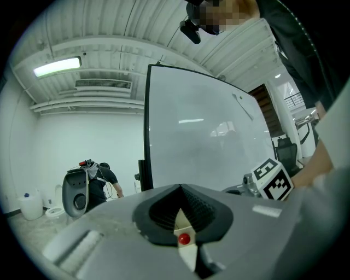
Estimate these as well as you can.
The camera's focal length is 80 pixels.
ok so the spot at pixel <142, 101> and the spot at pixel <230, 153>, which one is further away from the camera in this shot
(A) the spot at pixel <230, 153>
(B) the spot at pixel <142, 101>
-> B
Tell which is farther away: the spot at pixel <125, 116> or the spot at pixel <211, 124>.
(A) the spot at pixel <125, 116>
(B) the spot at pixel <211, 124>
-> A
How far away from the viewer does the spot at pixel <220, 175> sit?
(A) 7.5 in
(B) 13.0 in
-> B
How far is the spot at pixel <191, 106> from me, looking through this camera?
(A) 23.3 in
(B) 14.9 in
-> B
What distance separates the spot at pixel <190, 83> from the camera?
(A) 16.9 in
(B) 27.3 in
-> A
